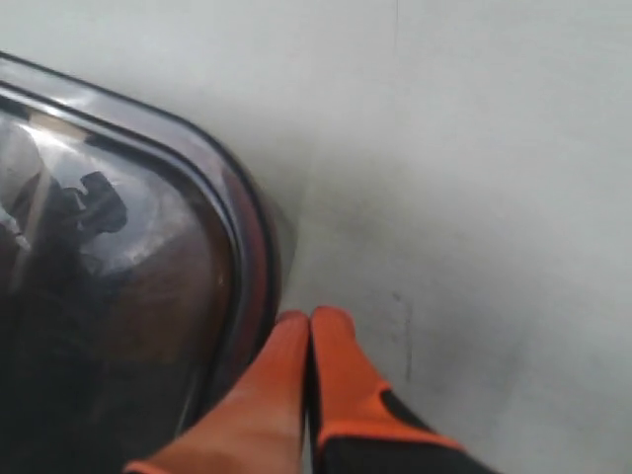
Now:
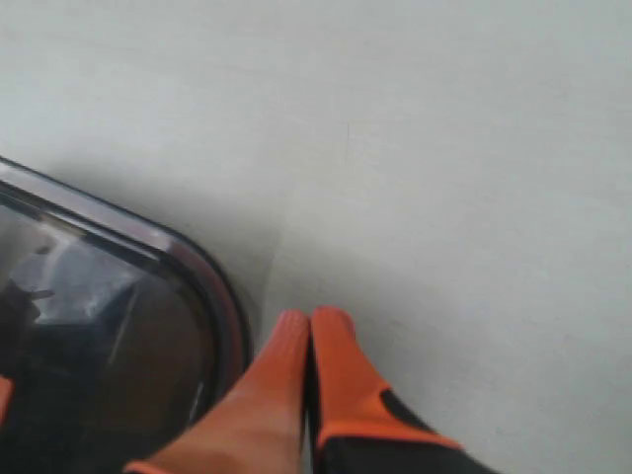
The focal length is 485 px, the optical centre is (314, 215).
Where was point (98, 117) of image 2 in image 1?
[105, 12]
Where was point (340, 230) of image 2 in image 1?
[389, 130]
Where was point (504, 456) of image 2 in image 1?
[595, 395]
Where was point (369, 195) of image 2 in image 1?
[425, 83]
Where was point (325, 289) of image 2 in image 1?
[371, 202]
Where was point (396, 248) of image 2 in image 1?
[459, 148]
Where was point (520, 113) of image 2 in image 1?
out of view
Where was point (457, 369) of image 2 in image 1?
[537, 293]
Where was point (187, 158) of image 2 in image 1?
[205, 54]
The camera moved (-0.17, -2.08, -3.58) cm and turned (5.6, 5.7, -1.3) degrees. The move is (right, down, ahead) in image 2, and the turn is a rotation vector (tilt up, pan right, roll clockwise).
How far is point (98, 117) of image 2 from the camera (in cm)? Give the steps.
Same point in image 1: (105, 12)
Lens distortion: small
Corrected for the turn = (105, 12) rotated by (-5.6, -5.7, 1.3) degrees = (58, 52)
Shift in y = 52 - 117 = -65 px
Pixels from centre = 52 - 215 = -163 px
Depth = (focal length * move down - pixels from centre * move ahead) / shift = (485 * (-2.08) - (-163) * (-3.58)) / (-65) = (-1008.8 - 583.54) / (-65) = -1592.34 / (-65) = 24.5 cm
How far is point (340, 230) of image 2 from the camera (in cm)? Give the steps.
Same point in image 1: (389, 130)
Lens distortion: small
Corrected for the turn = (389, 130) rotated by (-5.6, -5.7, 1.3) degrees = (341, 180)
Shift in y = 180 - 230 = -50 px
Pixels from centre = 180 - 215 = -35 px
Depth = (focal length * move down - pixels from centre * move ahead) / shift = (485 * (-2.08) - (-35) * (-3.58)) / (-50) = (-1008.8 - 125.3) / (-50) = -1134.1 / (-50) = 22.7 cm
